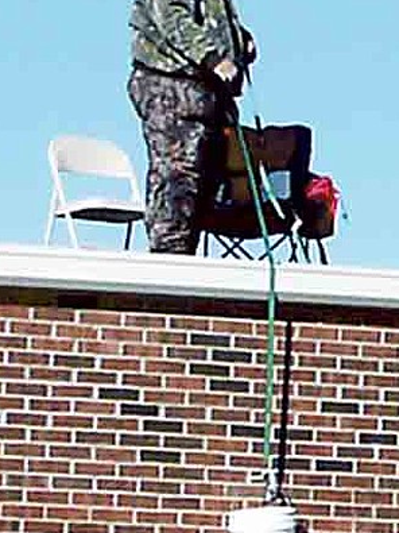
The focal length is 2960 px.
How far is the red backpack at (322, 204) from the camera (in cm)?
1670.3
